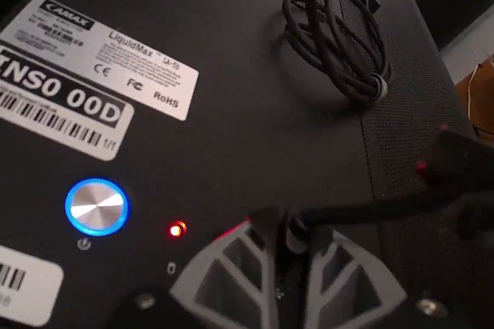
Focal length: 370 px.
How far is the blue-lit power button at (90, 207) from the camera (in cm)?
10.4
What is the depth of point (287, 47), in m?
0.222
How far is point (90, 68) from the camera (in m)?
0.129
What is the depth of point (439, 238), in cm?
19.9
